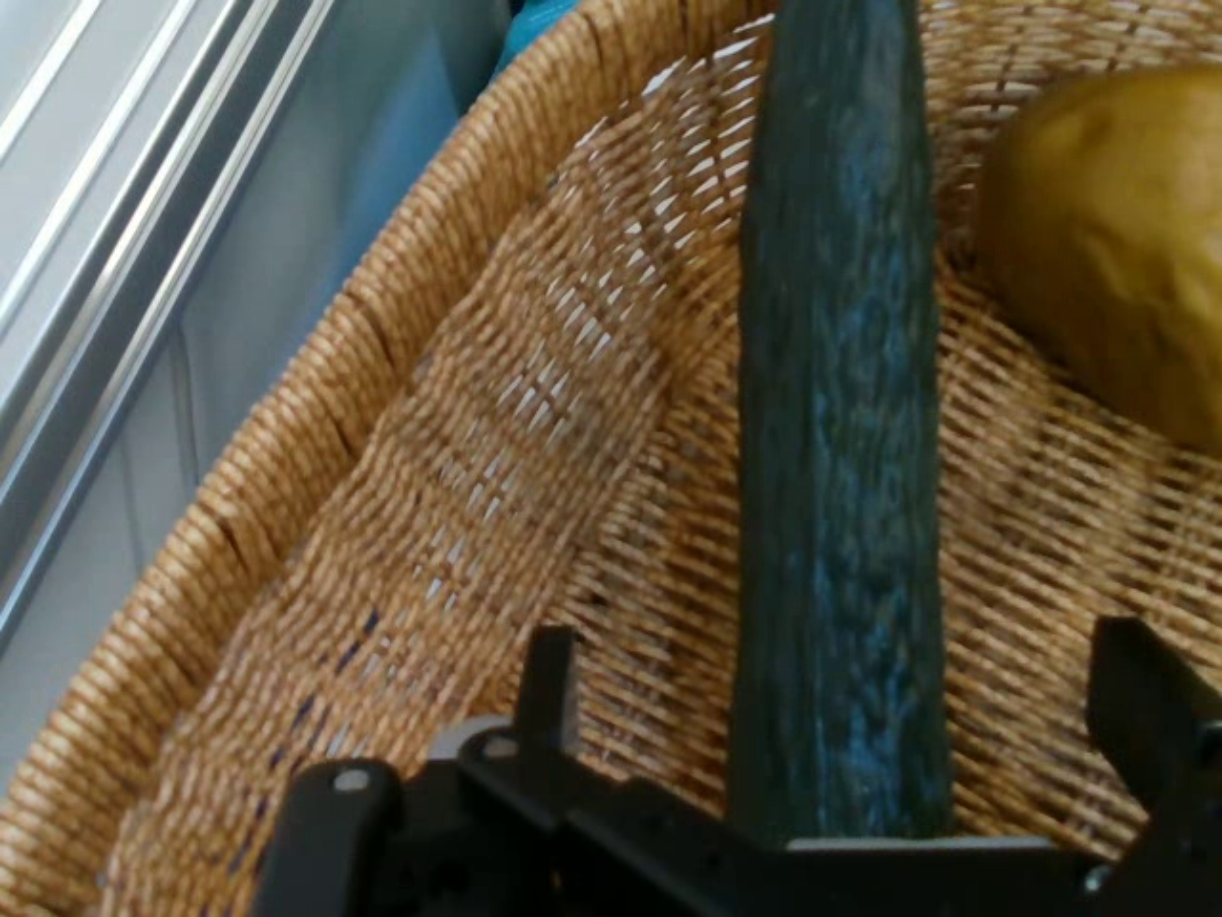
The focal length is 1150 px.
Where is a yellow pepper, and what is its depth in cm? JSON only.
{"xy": [1127, 230], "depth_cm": 21.7}
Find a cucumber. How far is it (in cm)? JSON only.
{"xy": [841, 440], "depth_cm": 19.5}
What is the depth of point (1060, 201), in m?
0.226
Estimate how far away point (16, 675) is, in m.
0.468
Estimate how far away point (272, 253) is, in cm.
58.7
